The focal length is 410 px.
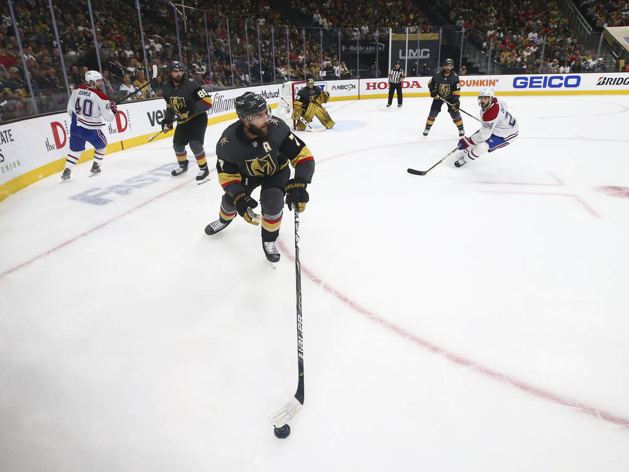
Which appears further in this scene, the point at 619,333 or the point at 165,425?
the point at 619,333

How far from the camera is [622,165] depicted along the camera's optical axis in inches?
205

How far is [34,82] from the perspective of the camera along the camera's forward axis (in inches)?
224

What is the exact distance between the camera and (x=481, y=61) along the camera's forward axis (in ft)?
50.0

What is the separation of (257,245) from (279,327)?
117 cm

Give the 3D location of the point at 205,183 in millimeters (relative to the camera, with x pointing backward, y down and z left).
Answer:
(-5046, -653, 1365)

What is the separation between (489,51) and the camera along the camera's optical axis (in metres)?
14.9

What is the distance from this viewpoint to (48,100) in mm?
5744

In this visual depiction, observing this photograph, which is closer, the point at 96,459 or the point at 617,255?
the point at 96,459

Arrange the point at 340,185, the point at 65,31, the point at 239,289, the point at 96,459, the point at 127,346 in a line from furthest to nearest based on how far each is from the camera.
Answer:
the point at 65,31 > the point at 340,185 > the point at 239,289 > the point at 127,346 > the point at 96,459

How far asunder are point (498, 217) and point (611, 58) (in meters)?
13.9

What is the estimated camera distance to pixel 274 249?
2945mm

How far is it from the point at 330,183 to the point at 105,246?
2664 millimetres

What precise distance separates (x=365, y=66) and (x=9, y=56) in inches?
486

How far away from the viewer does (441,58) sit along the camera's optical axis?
1575 centimetres

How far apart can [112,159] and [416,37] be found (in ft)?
43.3

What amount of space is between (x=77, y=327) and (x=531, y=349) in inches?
94.8

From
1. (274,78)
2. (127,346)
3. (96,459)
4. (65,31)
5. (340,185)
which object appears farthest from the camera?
(274,78)

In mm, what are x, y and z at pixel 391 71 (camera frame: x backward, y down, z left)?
(-12159, -4867, -2278)

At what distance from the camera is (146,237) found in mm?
3422

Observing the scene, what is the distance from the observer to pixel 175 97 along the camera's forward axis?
4.84 m

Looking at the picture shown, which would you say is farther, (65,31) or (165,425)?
(65,31)

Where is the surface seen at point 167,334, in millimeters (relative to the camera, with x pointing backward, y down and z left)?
(-2184, 533, 801)
